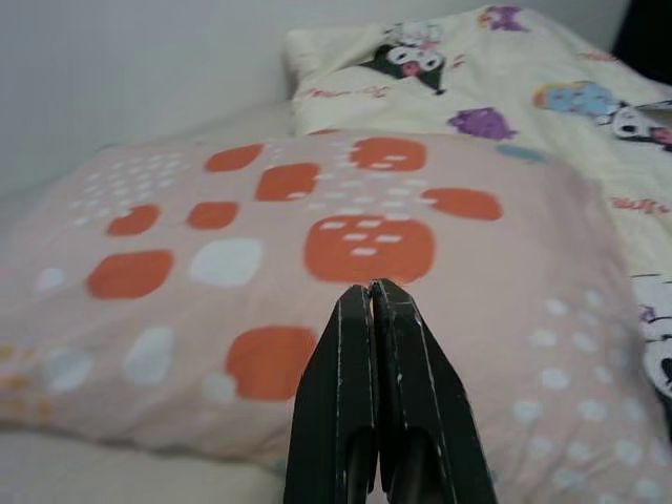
Give me the difference in range between the spot at (208, 392) and the spot at (588, 397), the first being farther. (in centimetres) Reply in plain English. -> From the viewpoint, the spot at (208, 392) is farther than the spot at (588, 397) by approximately 4.0 centimetres.
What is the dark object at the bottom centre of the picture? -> The gripper's fingers
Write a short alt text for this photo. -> A pale pink pillow with orange and white spots lies in front of a cream fabric with cartoon prints, with dark gripper fingers in the foreground.
Does the spot at (243, 183) appear deeper in the image than the pillow @ (316, 231)? -> Yes.
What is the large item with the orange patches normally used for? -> It is normally used for resting your head on when lying down.
